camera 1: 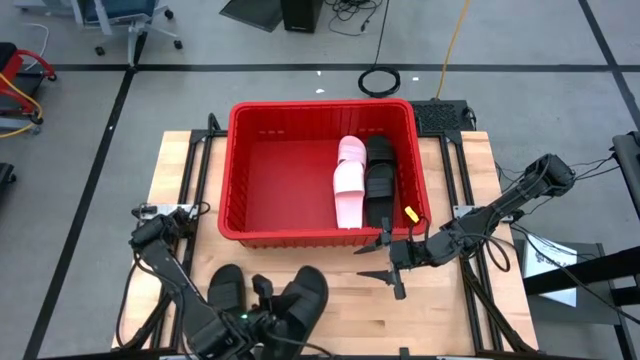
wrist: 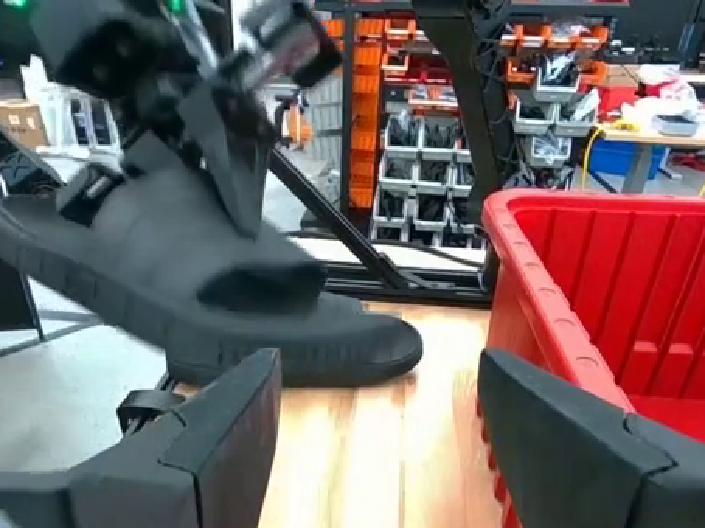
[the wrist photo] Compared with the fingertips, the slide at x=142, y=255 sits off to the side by 11 cm to the left.
